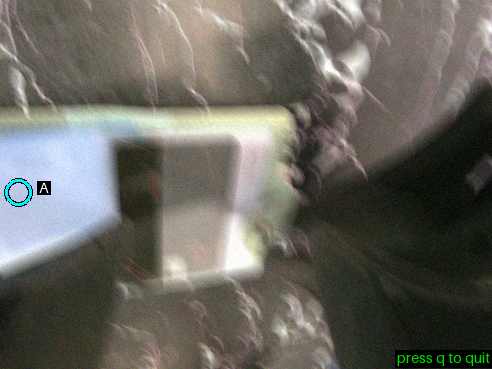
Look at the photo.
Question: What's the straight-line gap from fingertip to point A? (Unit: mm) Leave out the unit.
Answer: 82

